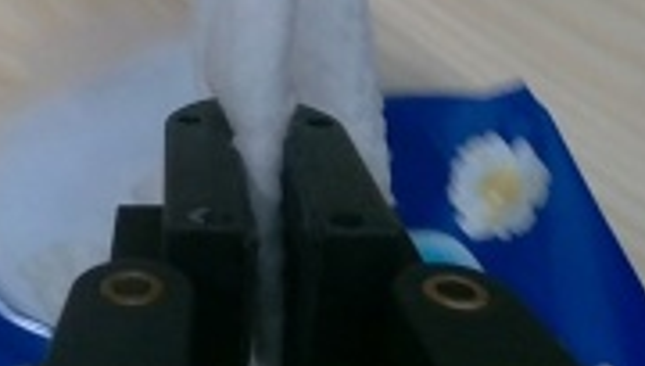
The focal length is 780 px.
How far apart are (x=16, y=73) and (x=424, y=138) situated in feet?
0.386

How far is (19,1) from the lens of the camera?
22.1 cm

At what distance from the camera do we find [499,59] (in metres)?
0.260

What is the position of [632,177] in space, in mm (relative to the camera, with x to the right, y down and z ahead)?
(93, -3, 264)

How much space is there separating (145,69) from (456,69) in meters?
0.098

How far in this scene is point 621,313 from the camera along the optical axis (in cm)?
19.6

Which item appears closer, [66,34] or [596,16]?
[66,34]

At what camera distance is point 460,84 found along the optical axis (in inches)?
10.02

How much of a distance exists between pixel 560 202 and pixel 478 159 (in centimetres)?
2.0

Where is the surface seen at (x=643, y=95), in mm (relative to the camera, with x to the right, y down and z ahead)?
(100, -29, 270)

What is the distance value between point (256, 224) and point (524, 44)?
0.192m

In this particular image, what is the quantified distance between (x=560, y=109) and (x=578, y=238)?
7.7cm

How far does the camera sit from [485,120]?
0.203 m

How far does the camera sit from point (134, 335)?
0.205 feet

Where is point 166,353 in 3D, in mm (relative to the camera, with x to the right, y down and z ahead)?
(-12, 13, 61)

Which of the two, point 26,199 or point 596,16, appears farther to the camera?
point 596,16

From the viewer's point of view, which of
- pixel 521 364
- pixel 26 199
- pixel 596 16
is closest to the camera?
pixel 521 364

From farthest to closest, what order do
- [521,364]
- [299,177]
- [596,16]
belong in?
1. [596,16]
2. [299,177]
3. [521,364]

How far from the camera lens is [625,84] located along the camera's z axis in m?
0.269

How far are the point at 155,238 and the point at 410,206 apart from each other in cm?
12.0

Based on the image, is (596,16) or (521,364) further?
(596,16)

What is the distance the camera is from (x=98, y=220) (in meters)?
0.205

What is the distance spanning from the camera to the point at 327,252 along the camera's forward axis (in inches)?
2.95
